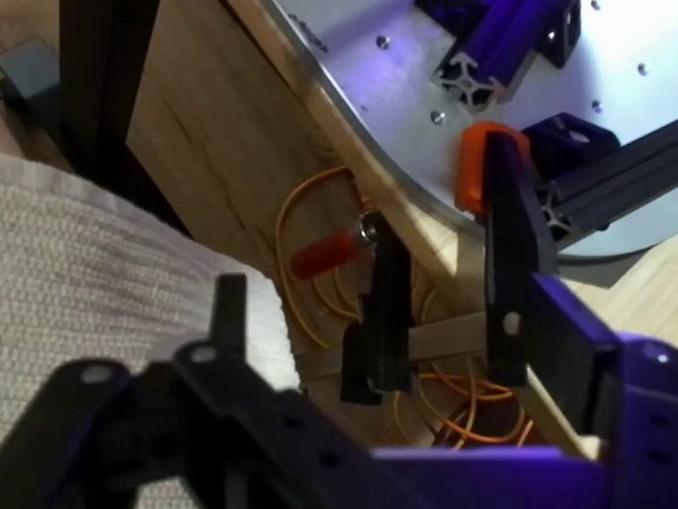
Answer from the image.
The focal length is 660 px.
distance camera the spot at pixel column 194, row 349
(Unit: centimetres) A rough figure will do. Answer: 12 centimetres
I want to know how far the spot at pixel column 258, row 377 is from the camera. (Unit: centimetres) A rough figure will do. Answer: 11 centimetres
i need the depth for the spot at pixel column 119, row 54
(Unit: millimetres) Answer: 625 millimetres
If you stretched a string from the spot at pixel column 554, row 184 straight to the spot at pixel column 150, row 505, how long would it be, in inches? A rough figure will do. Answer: 8 inches
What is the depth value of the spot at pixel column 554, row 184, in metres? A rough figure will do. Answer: 0.27 metres
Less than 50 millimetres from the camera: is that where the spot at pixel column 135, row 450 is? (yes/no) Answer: no
